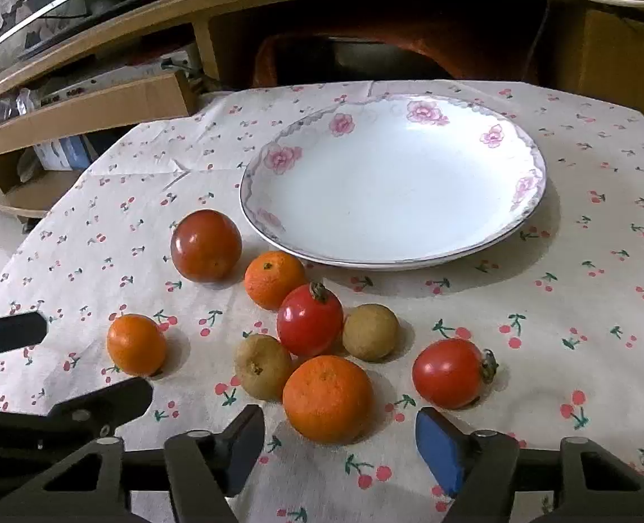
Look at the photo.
Input: how far is the point at <505, 443> from the tablecloth near <621, 267> in real life
Roughly is fine.
Output: 17 cm
Input: is the tablecloth near <621, 267> closer than 44 cm to the camera
(yes/no)
Output: yes
Input: How much farther from the camera is the point at <48, 59> than the point at <342, 493>? Roughly is fine.
Output: 27 cm
Input: How much farther from the viewer is the point at <135, 245> than the point at <505, 443>? Roughly is fine.
Output: 21 cm
Input: Which is farther away in this picture, the point at <388, 244> or the point at <414, 501>?
Output: the point at <388, 244>
